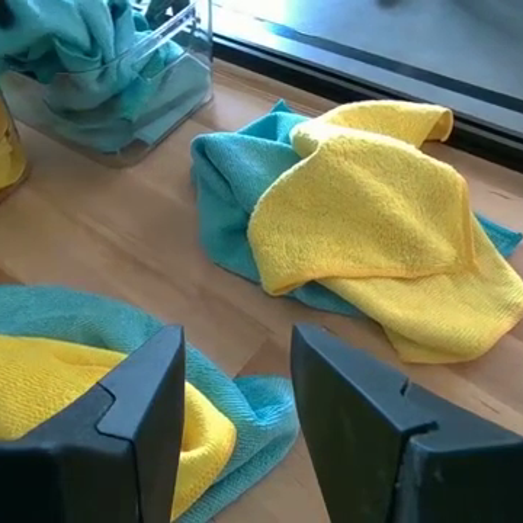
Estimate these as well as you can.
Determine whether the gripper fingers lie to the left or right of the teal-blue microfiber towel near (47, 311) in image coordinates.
Right.
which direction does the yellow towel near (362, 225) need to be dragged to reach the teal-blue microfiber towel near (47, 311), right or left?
Left.
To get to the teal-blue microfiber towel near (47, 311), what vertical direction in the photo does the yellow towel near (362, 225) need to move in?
Down.
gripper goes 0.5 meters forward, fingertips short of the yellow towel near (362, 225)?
No.
